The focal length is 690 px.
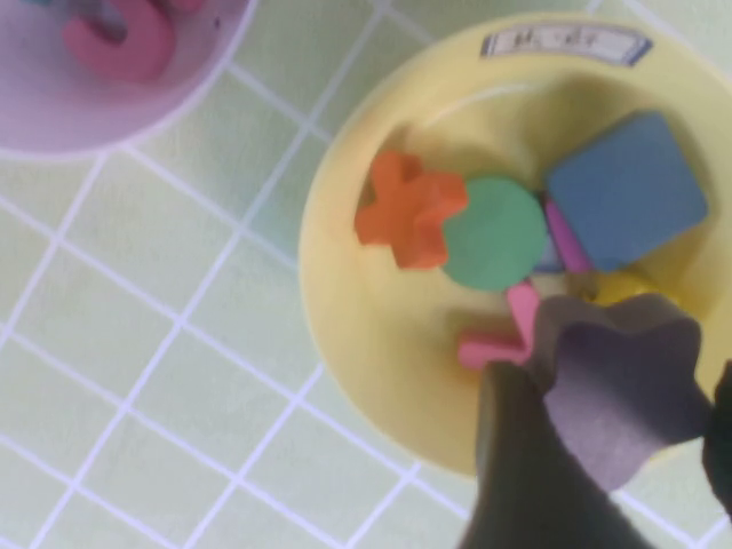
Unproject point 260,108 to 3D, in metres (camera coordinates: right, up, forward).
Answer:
(-0.031, 0.056, 0.223)

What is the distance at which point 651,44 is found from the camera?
165 mm

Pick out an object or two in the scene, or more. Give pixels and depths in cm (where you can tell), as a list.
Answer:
- orange cross [407, 212]: 20.4 cm
- purple-brown star [621, 386]
- green disc [495, 231]: 21.0 cm
- blue square [626, 191]: 19.3 cm

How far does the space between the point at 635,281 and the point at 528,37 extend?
78 millimetres

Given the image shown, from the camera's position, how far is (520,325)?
22.1 centimetres

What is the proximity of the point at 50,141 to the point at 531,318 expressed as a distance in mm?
149

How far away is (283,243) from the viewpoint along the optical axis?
9.25 inches

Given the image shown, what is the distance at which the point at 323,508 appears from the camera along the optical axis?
262mm

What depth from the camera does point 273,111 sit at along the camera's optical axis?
22.3 centimetres

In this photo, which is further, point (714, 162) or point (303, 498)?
point (303, 498)

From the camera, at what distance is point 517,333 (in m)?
0.23

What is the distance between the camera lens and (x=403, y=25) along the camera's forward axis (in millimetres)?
211

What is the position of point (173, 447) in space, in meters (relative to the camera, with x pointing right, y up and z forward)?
(-0.069, -0.062, 0.262)

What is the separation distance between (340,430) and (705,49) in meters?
0.17

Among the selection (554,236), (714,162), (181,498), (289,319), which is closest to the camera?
(714,162)

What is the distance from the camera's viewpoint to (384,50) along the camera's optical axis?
21.4cm

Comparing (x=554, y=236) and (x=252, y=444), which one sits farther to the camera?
(x=252, y=444)

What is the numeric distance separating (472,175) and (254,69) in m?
0.08
